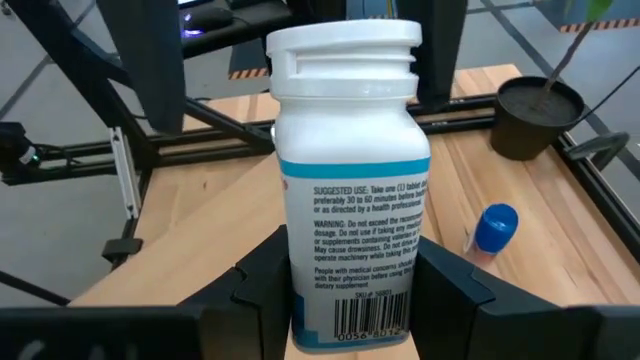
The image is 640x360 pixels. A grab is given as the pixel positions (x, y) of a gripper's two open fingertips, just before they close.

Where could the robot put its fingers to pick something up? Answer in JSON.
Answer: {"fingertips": [[467, 221], [516, 246]]}

